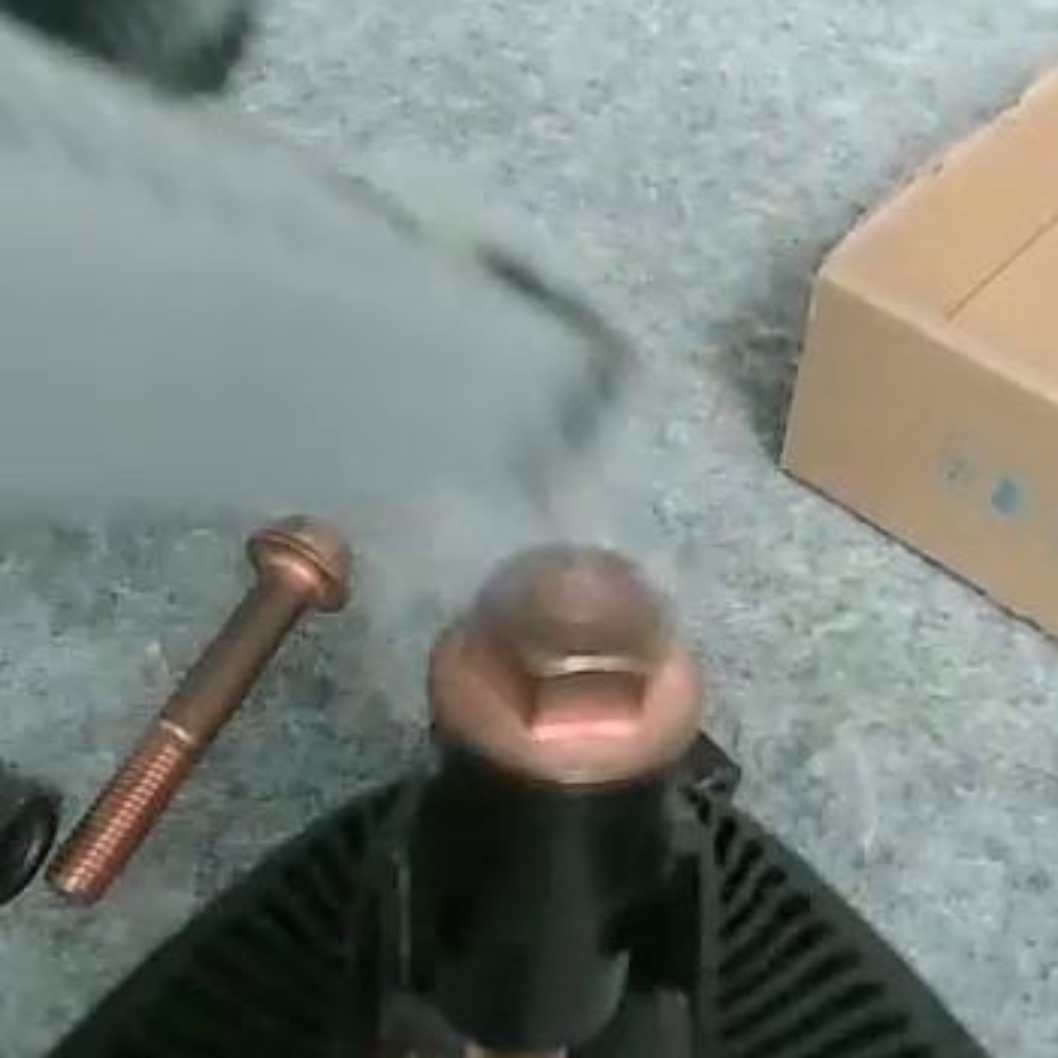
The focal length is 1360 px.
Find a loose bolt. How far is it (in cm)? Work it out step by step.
Position in the image: (201, 705)
Opposite edges: (76, 899), (326, 524)
Size in the image = √((326 − 76)² + (899 − 524)²) = 451 px
Real size ≈ 7.6 cm
Distance = focal length × real size / size in the image = 1360 × 7.6 / 451 = 22.9 cm
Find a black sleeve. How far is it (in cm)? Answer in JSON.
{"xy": [545, 884], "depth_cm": 10.4}
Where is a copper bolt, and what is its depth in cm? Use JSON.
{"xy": [557, 666], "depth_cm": 9.8}
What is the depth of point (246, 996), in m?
0.092
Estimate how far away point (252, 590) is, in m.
0.242
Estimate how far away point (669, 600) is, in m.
0.256
